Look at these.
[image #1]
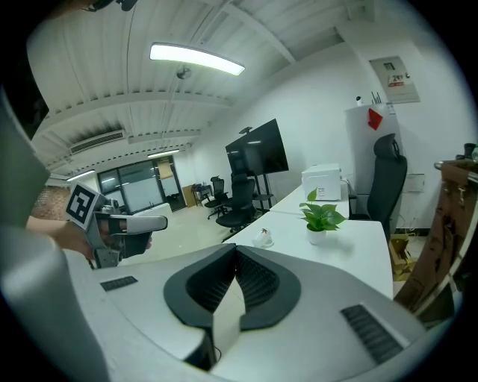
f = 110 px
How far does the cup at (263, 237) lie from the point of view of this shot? 54cm from the camera.
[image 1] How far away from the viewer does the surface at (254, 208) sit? Close to 174cm.
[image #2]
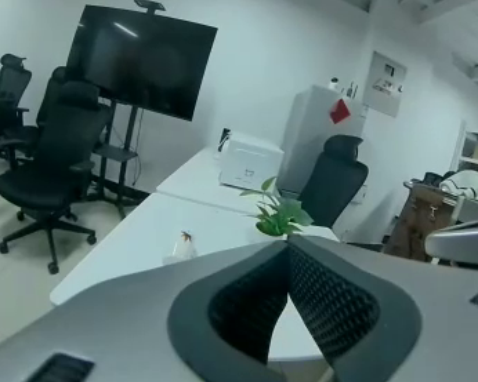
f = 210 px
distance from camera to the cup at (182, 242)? 55cm or so.
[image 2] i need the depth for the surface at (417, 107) 159cm or so.
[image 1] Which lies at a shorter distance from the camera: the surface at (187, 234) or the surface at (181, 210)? The closer one is the surface at (187, 234).
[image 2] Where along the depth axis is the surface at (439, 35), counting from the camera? It's 131cm away.
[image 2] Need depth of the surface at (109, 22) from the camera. The camera is 119cm from the surface at (109, 22).
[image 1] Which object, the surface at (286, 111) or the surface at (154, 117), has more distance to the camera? My answer is the surface at (154, 117).
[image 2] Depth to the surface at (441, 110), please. Close to 175cm.
